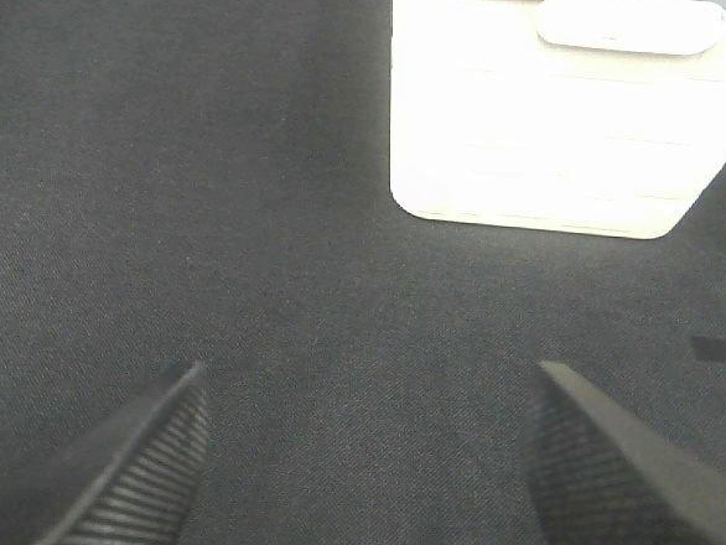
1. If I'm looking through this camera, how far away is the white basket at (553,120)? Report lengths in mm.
372
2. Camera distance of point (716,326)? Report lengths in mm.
427
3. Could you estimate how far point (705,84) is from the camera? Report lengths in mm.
341
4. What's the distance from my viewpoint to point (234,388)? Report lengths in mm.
384
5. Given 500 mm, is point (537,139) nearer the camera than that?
Yes
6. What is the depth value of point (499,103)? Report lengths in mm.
365
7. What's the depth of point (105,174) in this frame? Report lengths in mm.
486
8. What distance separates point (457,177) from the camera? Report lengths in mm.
425
